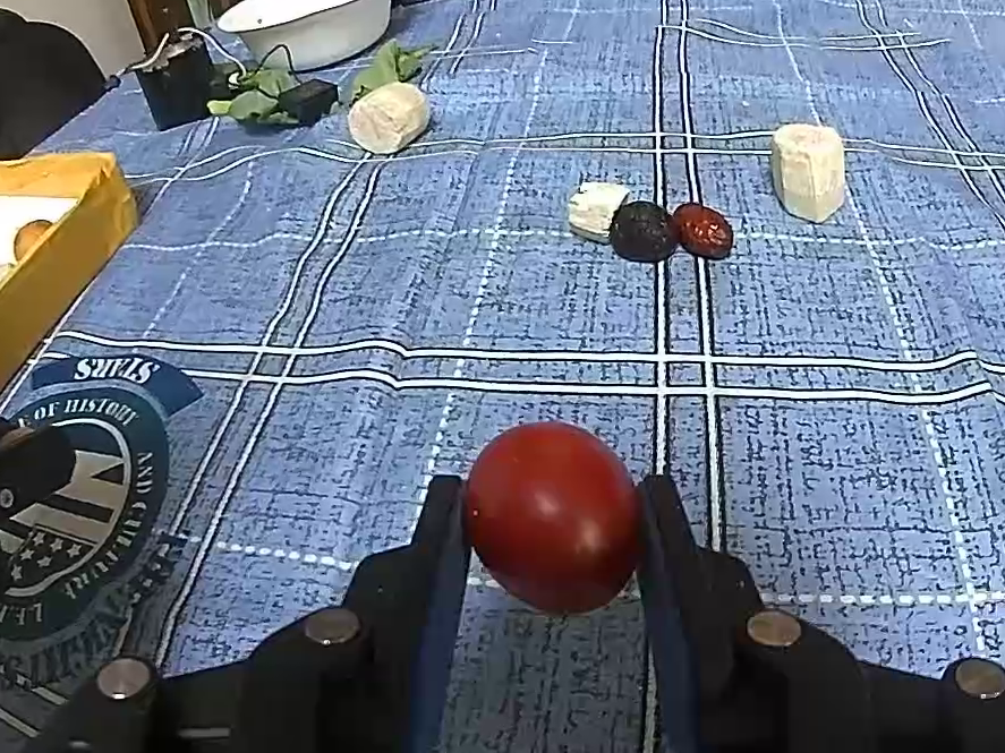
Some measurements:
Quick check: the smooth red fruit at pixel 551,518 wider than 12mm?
yes
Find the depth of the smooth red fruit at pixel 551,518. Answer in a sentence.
From where the picture was taken, the smooth red fruit at pixel 551,518 is about 9.5cm away.
